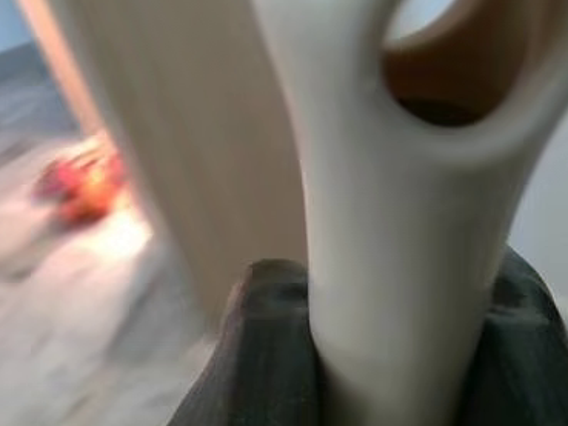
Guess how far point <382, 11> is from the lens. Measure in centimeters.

6.5

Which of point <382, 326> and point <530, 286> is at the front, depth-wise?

point <382, 326>

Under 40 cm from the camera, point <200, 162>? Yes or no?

no

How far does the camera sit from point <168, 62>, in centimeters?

90.2

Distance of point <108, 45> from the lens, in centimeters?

87.3

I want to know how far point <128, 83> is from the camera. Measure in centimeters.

89.6

